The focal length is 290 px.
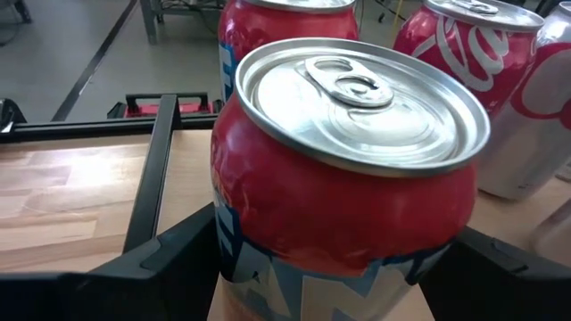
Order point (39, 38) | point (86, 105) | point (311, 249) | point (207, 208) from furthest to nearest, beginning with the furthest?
point (39, 38) > point (86, 105) > point (207, 208) > point (311, 249)

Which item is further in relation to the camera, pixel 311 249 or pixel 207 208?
pixel 207 208

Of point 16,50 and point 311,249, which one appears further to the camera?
point 16,50

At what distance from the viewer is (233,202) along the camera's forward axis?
0.066m

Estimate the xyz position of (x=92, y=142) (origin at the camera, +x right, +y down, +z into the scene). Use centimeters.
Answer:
(-29.2, -3.2, 42.7)

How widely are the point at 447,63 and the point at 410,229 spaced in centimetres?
10.2

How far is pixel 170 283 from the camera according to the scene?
0.062m

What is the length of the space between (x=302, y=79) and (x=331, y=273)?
4.6 cm

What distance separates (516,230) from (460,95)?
0.176 metres

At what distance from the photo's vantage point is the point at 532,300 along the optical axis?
54 mm

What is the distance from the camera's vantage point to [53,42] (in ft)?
8.822

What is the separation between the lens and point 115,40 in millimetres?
2842

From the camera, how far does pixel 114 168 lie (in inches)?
15.47

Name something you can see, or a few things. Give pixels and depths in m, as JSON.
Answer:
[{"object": "red soda can", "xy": [343, 169], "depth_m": 0.055}]

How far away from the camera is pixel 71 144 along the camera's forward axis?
0.419 m

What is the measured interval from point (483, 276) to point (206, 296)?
7.2 cm

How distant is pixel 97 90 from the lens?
2167 millimetres

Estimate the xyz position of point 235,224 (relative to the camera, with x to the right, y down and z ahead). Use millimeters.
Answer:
(-12, 14, 68)
